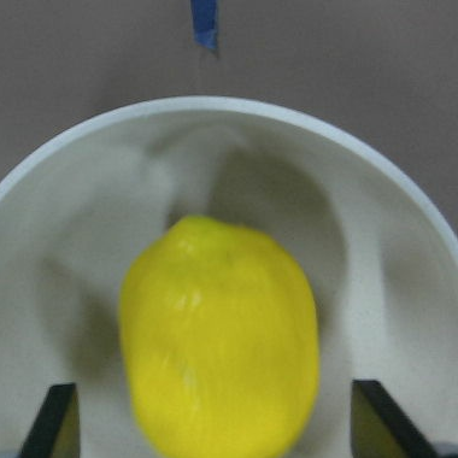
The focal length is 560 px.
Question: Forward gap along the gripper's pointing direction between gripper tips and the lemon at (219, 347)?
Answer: About 7 millimetres.

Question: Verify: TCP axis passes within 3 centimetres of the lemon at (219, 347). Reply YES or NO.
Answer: YES.

